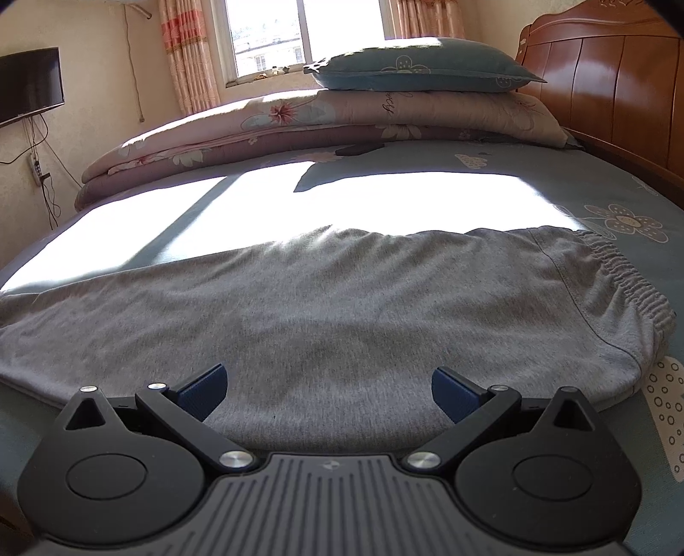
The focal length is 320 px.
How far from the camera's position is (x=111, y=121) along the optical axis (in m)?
1.68

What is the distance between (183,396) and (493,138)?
1.04 m

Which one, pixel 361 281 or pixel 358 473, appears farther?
pixel 361 281

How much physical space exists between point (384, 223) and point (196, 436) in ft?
1.17

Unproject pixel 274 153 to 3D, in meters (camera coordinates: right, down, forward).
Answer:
(-0.185, -0.450, 0.945)

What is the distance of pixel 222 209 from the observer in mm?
535

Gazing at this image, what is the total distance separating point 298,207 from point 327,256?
0.640 feet

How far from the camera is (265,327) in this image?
242 mm

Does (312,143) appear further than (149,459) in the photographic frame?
Yes

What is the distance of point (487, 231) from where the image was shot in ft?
0.97

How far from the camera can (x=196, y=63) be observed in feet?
6.27

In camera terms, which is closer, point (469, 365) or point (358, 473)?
point (358, 473)

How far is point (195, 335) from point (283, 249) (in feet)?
0.47

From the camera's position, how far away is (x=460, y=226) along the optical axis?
358 millimetres

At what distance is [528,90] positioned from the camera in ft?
3.47

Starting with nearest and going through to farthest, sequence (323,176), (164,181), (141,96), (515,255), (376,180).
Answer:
(515,255) < (376,180) < (323,176) < (164,181) < (141,96)

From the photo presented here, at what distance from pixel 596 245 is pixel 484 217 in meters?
0.17

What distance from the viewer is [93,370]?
0.23m

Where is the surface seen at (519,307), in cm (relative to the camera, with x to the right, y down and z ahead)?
(14.5, 1.1, 21.5)

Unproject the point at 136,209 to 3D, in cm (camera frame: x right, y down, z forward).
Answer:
(-50.2, -21.5, 68.7)

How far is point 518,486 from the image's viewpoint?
4.4 cm

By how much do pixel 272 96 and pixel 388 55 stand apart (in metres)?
0.40

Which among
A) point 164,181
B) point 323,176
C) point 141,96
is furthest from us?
point 141,96
